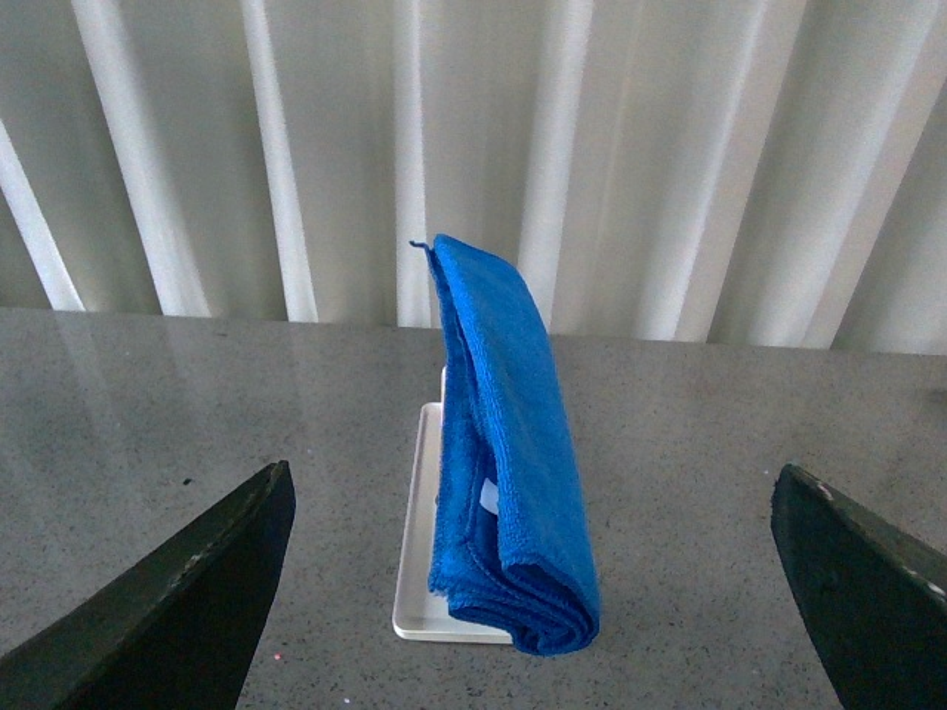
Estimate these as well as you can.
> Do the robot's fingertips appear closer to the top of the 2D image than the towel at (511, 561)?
Yes.
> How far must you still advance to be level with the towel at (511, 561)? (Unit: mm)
97 mm from the fingertips.
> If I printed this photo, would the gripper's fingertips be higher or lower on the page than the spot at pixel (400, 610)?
In the photo, the gripper's fingertips appear higher than the spot at pixel (400, 610).
